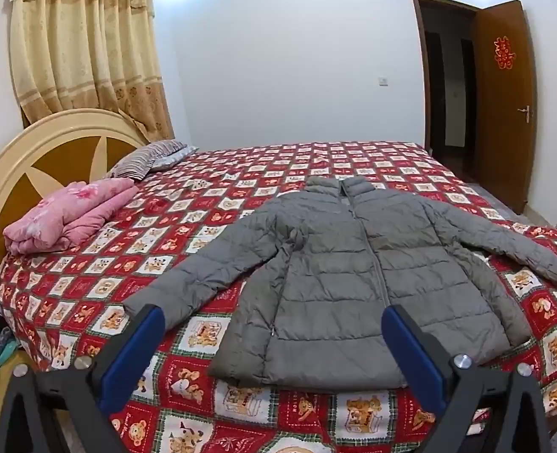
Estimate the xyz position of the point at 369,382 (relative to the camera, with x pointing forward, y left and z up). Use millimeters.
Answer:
(272, -116, -195)

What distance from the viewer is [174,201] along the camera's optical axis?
923 millimetres

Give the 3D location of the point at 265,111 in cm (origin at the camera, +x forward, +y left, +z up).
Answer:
(240.9, 12.2, 113.4)

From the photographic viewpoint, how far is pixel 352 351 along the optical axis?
31.3cm

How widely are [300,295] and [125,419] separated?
347 millimetres

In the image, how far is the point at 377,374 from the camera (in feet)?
0.903

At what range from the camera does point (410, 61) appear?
1.931 m

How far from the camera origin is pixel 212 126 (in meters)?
2.543

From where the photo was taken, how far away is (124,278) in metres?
0.516

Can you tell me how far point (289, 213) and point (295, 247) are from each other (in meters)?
0.104

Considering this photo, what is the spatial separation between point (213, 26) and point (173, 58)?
526mm

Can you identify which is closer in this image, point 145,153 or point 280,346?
point 280,346

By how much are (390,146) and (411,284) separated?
1189 mm

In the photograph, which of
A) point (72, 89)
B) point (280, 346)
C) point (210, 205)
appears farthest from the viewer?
point (72, 89)

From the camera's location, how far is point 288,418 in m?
0.263

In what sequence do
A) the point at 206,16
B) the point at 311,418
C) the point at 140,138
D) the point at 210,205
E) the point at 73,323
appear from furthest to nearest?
the point at 206,16
the point at 140,138
the point at 210,205
the point at 73,323
the point at 311,418

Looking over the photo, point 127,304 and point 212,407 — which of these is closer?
point 212,407

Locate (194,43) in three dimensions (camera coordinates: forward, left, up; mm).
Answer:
(2118, 845, 1899)

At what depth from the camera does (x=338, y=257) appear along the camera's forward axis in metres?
0.480

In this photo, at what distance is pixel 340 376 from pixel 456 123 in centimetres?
467.0

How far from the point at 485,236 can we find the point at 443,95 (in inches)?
161.61

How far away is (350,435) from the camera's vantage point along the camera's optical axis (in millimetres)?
245
